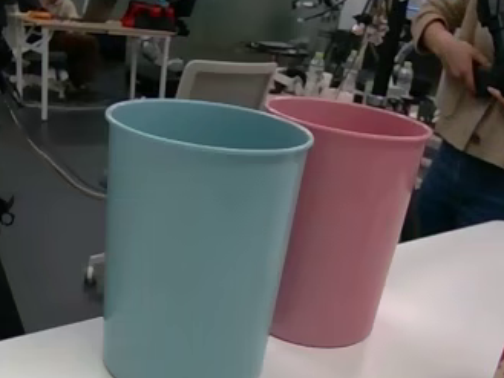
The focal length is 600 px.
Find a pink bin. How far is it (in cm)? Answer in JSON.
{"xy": [357, 185], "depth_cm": 48.7}
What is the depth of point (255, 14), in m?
5.66
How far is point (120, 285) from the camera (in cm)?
43.0
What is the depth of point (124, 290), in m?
0.43
